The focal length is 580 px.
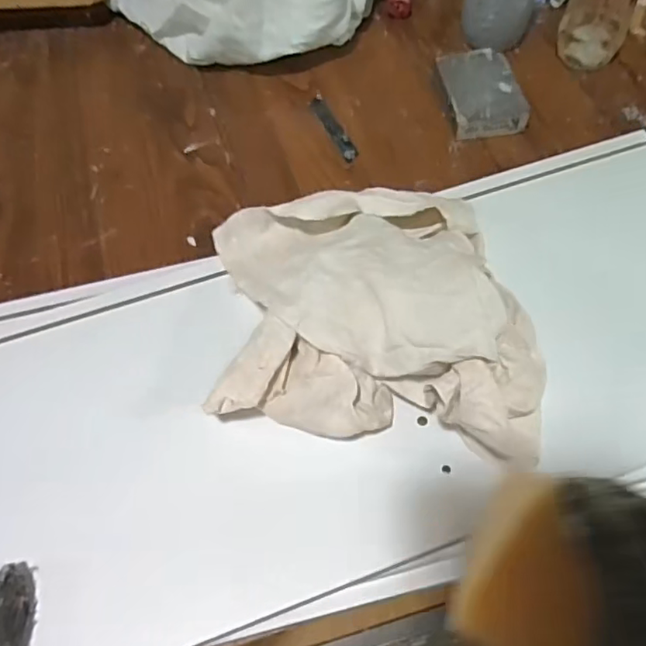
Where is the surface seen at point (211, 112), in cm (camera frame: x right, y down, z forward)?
(-11.2, -21.0, 60.5)

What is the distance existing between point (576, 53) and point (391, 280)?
0.441 meters

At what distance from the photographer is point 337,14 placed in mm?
592

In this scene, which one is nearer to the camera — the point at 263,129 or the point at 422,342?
the point at 422,342

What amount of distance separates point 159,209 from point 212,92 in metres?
0.165

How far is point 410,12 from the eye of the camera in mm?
682

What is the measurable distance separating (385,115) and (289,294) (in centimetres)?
32.1

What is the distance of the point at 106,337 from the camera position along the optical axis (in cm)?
39.0

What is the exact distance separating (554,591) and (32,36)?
77.4 centimetres

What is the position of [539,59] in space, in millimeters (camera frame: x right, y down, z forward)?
(224, -272, 616)

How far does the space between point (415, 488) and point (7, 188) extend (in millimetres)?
478

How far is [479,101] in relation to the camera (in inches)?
21.55

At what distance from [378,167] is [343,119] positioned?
7.6cm

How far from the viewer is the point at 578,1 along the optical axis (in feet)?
1.969

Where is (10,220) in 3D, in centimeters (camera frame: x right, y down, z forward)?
(-28.2, -9.1, 54.1)

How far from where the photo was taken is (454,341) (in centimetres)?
29.2

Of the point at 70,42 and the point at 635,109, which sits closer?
the point at 635,109

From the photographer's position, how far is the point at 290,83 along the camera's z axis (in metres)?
0.624

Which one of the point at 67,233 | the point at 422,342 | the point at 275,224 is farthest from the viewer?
the point at 67,233

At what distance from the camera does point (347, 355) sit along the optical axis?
0.319m

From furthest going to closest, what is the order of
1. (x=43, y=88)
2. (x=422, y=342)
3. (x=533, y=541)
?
(x=43, y=88) → (x=422, y=342) → (x=533, y=541)

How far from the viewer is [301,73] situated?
634 mm

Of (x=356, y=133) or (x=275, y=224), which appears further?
(x=356, y=133)
